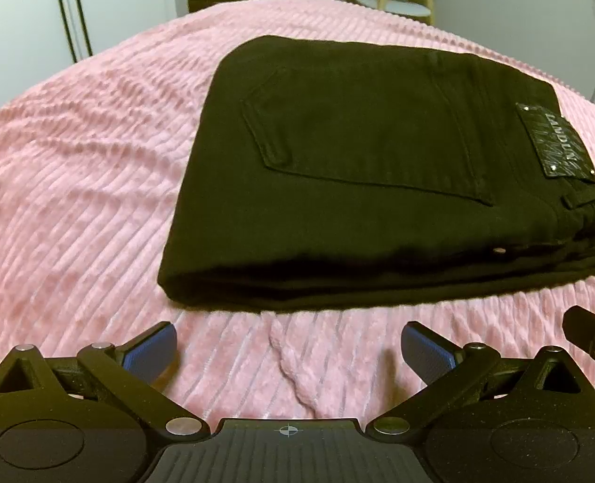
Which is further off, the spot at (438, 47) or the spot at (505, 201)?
The spot at (438, 47)
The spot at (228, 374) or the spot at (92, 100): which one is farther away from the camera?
The spot at (92, 100)
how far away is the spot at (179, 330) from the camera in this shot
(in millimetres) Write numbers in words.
One hundred seventy-nine millimetres
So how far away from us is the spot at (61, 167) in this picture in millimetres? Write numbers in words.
Two hundred fifty-nine millimetres
